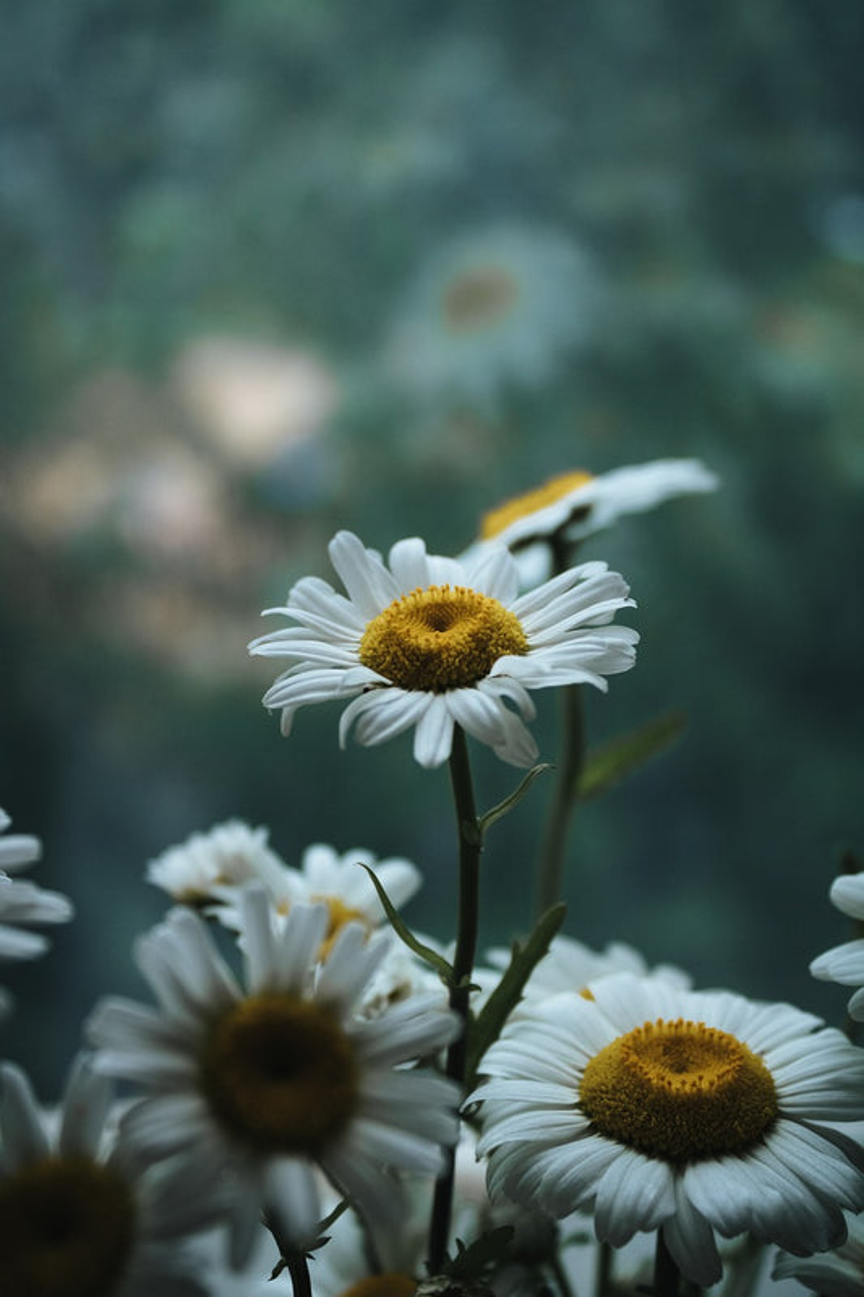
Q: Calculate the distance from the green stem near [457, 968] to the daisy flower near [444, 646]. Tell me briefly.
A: Somewhere around 5.3 cm.
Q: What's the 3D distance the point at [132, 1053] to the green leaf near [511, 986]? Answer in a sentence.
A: The distance is about 8.0 cm.
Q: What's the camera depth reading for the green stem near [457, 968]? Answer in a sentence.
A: It's about 32.0 cm away.
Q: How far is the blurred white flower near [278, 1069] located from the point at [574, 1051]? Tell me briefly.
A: About 7.7 cm, straight-line.
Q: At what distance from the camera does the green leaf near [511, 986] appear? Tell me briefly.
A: 32.6 cm, roughly.
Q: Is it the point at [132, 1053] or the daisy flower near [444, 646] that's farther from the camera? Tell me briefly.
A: The daisy flower near [444, 646].
